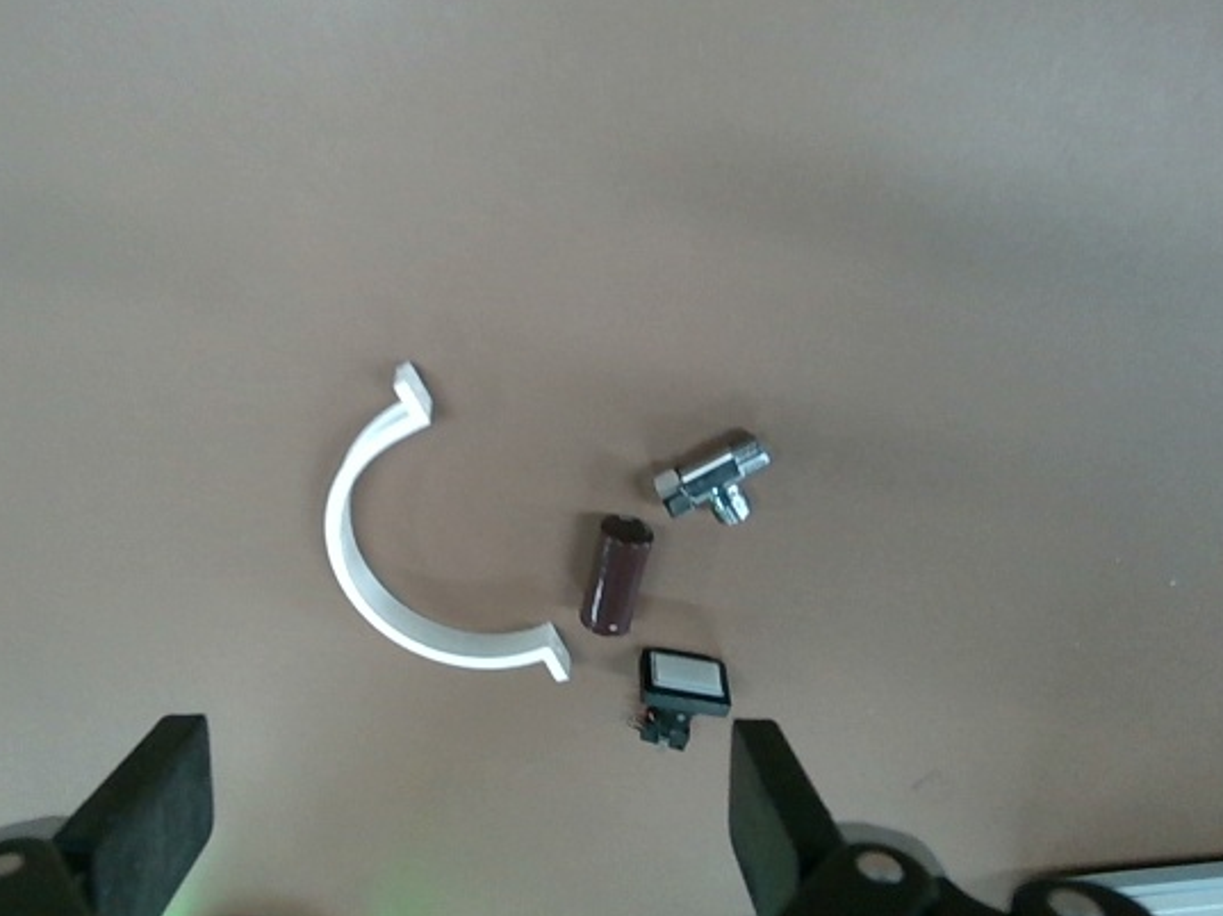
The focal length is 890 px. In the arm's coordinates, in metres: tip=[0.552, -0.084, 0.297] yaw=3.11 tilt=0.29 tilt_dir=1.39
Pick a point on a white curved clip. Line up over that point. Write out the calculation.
White curved clip: at (388, 609)
Where the gripper would land: (531, 338)
Error right in the picture ≈ -0.082 m
Error up in the picture ≈ -0.156 m
Picture right, in the arm's axes = (cos(yaw), sin(yaw)) = (cos(3.11), sin(3.11)) = (-1.000, 0.032)
Picture up, in the arm's axes = (-sin(yaw), cos(yaw)) = (-0.032, -1.000)
Move = error right × picture right + error up × picture up = -0.082 × (-1.000, 0.032) + (-0.156) × (-0.032, -1.000) = (0.087, 0.153) m
New position = tip + move = (0.552, -0.084) + (0.087, 0.153) = (0.639, 0.069) m
Distance to move = √(0.087² + 0.153²) = 0.176 m
Already lined up (within 0.02 m)? 0.176 ≥ 0.02, so no
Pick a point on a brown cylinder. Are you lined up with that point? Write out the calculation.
Brown cylinder: at (618, 573)
Where the gripper would land: (531, 338)
Error right in the picture ≈ 0.046 m
Error up in the picture ≈ -0.124 m
Picture right, in the arm's axes = (cos(yaw), sin(yaw)) = (cos(3.11), sin(3.11)) = (-1.000, 0.032)
Picture up, in the arm's axes = (-sin(yaw), cos(yaw)) = (-0.032, -1.000)
Move = error right × picture right + error up × picture up = 0.046 × (-1.000, 0.032) + (-0.124) × (-0.032, -1.000) = (-0.042, 0.125) m
New position = tip + move = (0.552, -0.084) + (-0.042, 0.125) = (0.510, 0.041) m
Distance to move = √((-0.042)² + 0.125²) = 0.132 m
Lined up (within 0.02 m)? 0.132 ≥ 0.02, so no
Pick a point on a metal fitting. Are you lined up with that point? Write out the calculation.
Metal fitting: at (716, 475)
Where the gripper would land: (531, 338)
Error right in the picture ≈ 0.094 m
Error up in the picture ≈ -0.068 m
Picture right, in the arm's axes = (cos(yaw), sin(yaw)) = (cos(3.11), sin(3.11)) = (-1.000, 0.032)
Picture up, in the arm's axes = (-sin(yaw), cos(yaw)) = (-0.032, -1.000)
Move = error right × picture right + error up × picture up = 0.094 × (-1.000, 0.032) + (-0.068) × (-0.032, -1.000) = (-0.092, 0.071) m
New position = tip + move = (0.552, -0.084) + (-0.092, 0.071) = (0.460, -0.013) m
Distance to move = √((-0.092)² + 0.071²) = 0.116 m
Lined up (within 0.02 m)? 0.116 ≥ 0.02, so no
